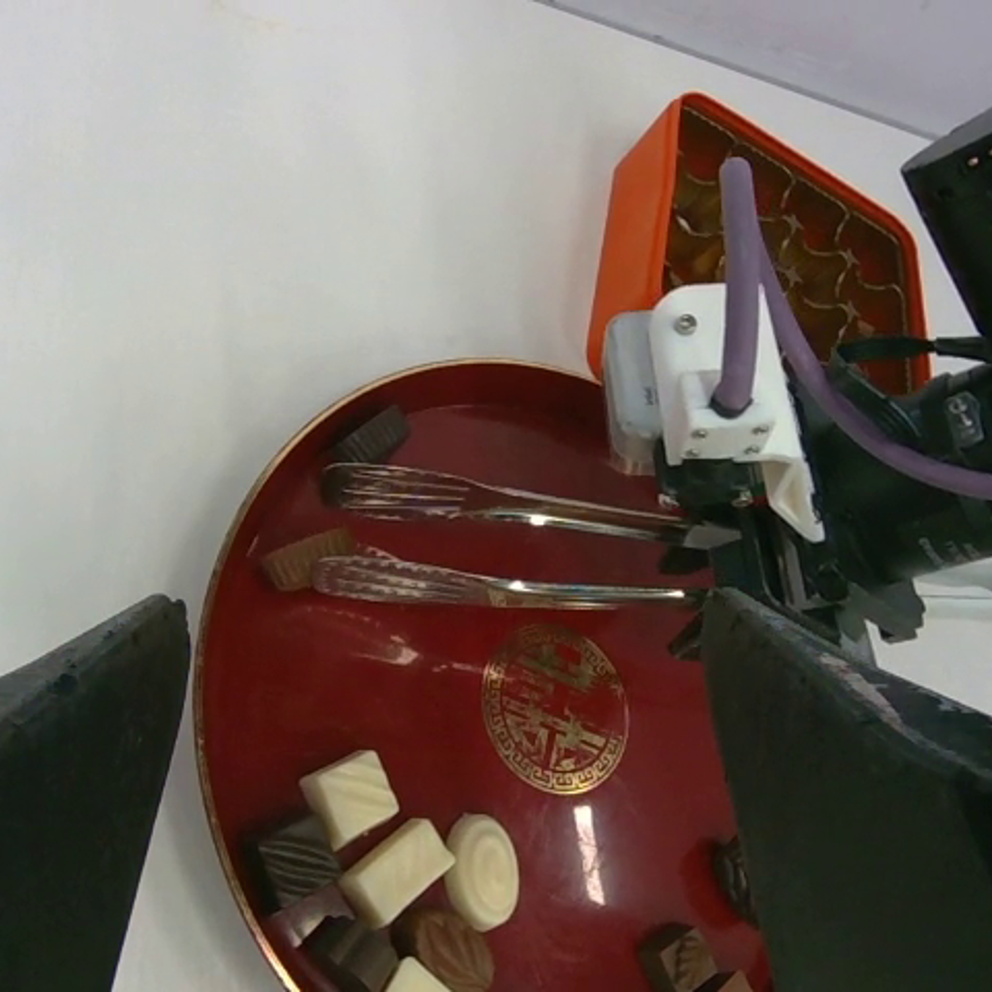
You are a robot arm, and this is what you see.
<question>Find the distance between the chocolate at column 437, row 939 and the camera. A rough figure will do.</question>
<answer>11 inches.</answer>
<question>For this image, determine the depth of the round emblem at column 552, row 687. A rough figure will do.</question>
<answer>14 inches.</answer>
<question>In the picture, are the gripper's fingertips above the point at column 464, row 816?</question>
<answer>Yes.</answer>
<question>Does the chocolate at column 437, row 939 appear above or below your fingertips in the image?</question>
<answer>Below.</answer>
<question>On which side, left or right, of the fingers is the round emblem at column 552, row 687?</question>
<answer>Right.</answer>
